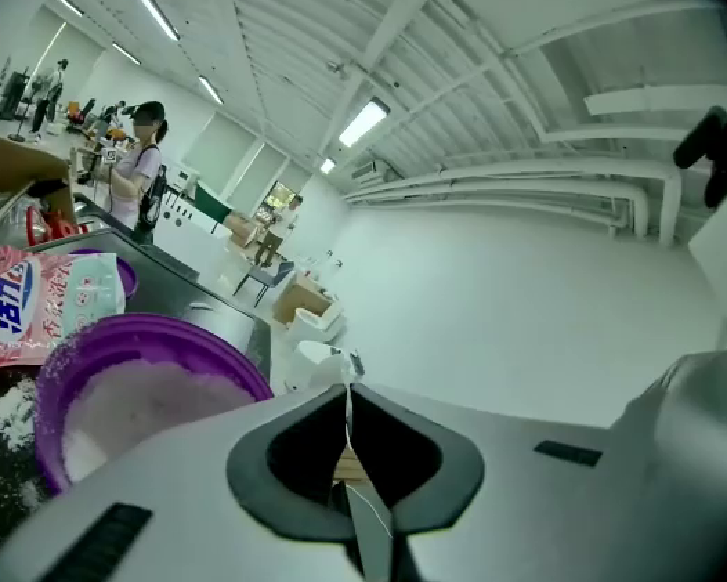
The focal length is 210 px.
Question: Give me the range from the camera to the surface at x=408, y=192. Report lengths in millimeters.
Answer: Roughly 2641mm

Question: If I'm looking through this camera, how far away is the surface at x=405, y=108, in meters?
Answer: Roughly 1.397m

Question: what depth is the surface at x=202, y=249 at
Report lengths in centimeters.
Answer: Roughly 230.2cm

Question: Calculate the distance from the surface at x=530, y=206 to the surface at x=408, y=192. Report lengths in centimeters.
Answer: Roughly 167.1cm

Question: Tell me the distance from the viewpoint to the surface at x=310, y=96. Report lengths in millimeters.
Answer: Roughly 2184mm

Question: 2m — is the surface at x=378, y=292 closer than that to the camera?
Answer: No

